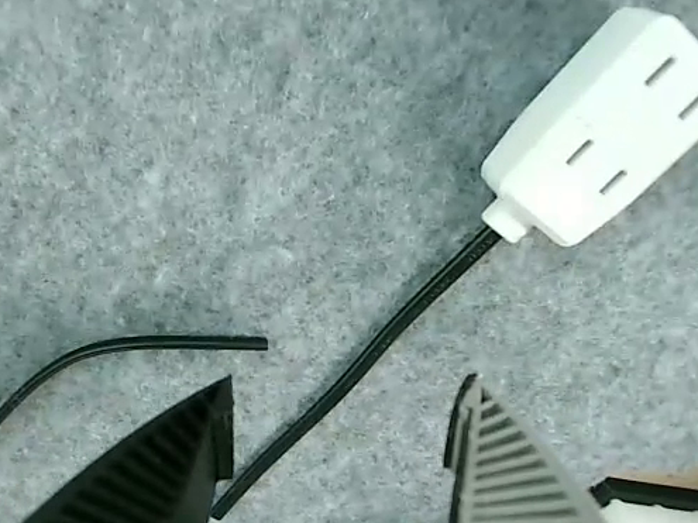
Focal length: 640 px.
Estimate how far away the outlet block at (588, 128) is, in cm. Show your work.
Actual span: about 3.3 cm
Endpoints: (546, 86), (647, 187)
Span in pixels = sqrt((647 - 546)^2 + (187 - 86)^2) = 143 px
Distance = focal length * actual span / span in pixels = 640 * 3.3 / 143 = 14.8 cm
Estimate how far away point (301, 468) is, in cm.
20.9
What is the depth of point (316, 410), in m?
0.194
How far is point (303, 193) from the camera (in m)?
0.165
